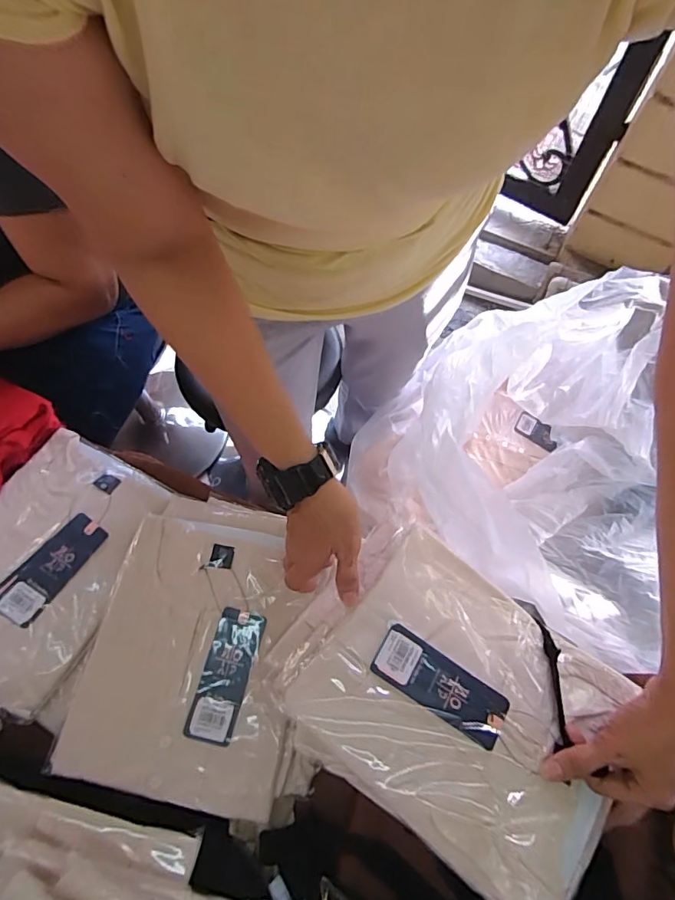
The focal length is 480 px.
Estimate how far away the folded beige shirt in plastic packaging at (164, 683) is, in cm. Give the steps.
Edges: (176, 500), (176, 805)
Physical span: about 31.1 cm
Span in the image = 805 - 500 = 305 px
Distance = focal length * physical span / span in the image = 480 * 31.1 / 305 = 48.9 cm
